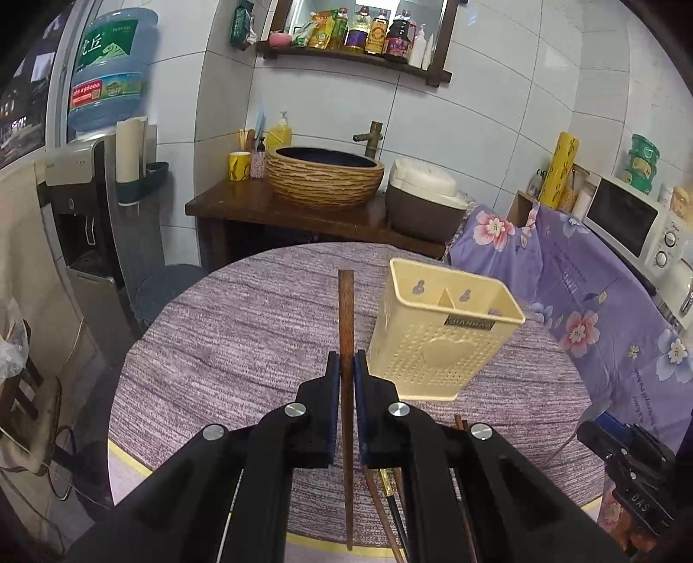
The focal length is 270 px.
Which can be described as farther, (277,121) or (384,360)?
(277,121)

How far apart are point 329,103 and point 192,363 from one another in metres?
1.039

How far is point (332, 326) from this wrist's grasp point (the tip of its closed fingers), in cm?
26.0

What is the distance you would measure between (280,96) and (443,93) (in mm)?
668

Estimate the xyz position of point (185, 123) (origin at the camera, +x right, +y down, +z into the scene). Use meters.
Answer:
(-0.485, -0.503, 0.569)

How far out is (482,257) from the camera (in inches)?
27.92

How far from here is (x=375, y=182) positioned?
753 millimetres

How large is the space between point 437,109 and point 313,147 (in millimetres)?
541

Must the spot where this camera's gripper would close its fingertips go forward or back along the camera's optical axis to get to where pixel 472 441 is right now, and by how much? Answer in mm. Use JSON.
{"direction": "back", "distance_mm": 68}

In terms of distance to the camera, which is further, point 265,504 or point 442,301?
point 442,301

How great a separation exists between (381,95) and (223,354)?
1.062 metres

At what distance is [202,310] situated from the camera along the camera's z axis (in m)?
0.356

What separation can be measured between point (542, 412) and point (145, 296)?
3.389 ft

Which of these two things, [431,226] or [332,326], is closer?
[332,326]

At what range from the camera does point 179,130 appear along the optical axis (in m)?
0.578

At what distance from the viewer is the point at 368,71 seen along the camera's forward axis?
2.570ft

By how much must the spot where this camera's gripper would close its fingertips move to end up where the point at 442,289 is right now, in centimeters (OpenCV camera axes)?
(10.7, -3.7, 15.3)

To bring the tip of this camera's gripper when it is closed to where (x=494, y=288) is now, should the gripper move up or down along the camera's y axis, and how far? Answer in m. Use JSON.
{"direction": "up", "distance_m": 0.038}

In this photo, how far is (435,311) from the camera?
0.706ft

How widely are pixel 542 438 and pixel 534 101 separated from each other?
4.358 ft

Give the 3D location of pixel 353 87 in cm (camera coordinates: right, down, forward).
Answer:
(2.5, -81.1, 83.2)

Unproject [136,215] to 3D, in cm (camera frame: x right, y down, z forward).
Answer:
(-60.0, -21.6, 55.6)

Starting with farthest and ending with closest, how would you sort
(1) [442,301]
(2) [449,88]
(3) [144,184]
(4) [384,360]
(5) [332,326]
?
1. (2) [449,88]
2. (3) [144,184]
3. (5) [332,326]
4. (1) [442,301]
5. (4) [384,360]

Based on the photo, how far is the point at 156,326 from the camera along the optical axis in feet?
1.028

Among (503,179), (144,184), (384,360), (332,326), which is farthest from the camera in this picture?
(503,179)

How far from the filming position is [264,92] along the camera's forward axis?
32.76 inches

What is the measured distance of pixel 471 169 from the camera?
1009 millimetres
